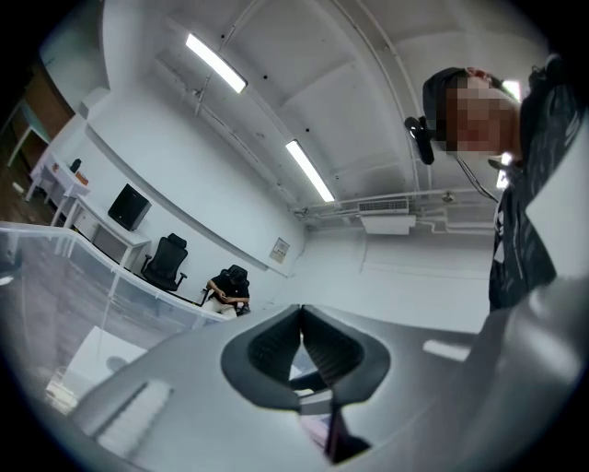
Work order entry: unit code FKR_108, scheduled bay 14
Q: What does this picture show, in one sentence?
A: A fisheye view from a gripper with dark jaws shows a white-walled room with office chairs, white tables and ceiling lights, and a person with a blurred face on the right.
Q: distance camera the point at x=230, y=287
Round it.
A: 1.8 meters
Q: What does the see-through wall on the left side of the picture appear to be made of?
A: Clear plastic
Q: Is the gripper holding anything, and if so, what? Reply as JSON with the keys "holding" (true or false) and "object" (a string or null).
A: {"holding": false, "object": null}
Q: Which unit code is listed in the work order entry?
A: The unit code listed is FKR_108.
